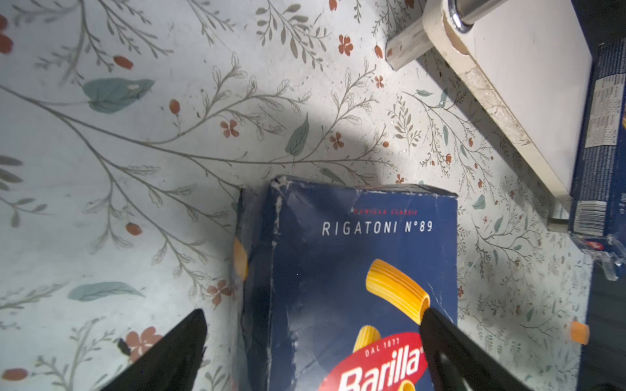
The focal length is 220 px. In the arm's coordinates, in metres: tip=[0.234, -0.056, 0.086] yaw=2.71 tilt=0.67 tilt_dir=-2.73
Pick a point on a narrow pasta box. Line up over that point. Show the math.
Narrow pasta box: pixel (337, 253)
Spot straight below the gripper: (303, 314)
Gap right in the image ≈ 0.020 m
Gap up in the image ≈ 0.024 m
Image right, in the arm's axes = (cos(yaw), sin(yaw)) = (cos(2.71), sin(2.71)) = (-0.908, 0.418)
Image up, in the arm's axes = (-sin(yaw), cos(yaw)) = (-0.418, -0.908)
Move = gap right * image right + gap up * image up = 0.020 * (-0.908, 0.418) + 0.024 * (-0.418, -0.908) = (-0.028, -0.013) m
New position = tip + move = (0.234, -0.056) + (-0.028, -0.013) = (0.206, -0.069) m
Length of the move = sqrt((-0.028)^2 + (-0.013)^2) = 0.031 m
Lined up to begin with (within 0.02 m)? 0.031 >= 0.02, so no
